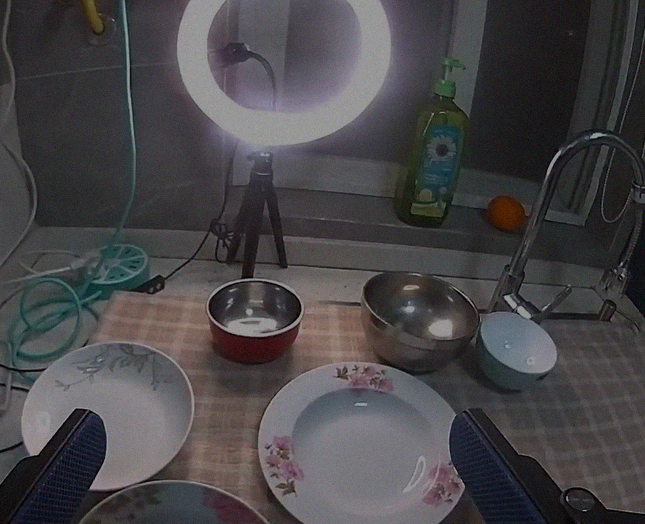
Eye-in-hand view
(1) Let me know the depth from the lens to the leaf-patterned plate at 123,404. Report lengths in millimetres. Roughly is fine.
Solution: 378 millimetres
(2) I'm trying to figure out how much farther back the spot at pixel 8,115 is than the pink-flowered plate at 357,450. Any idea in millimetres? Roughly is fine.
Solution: 120 millimetres
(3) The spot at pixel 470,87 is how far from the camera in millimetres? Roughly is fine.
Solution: 700 millimetres
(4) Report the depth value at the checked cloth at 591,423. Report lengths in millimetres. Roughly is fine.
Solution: 432 millimetres
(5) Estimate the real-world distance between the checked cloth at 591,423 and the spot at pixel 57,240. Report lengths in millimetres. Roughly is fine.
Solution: 884 millimetres
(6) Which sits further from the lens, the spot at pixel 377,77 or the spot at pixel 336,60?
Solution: The spot at pixel 336,60
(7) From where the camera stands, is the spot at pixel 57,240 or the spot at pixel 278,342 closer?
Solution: The spot at pixel 278,342
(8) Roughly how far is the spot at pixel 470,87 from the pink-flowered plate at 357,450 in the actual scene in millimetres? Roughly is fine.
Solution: 652 millimetres
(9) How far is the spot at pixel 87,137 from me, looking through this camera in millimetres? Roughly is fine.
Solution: 562 millimetres
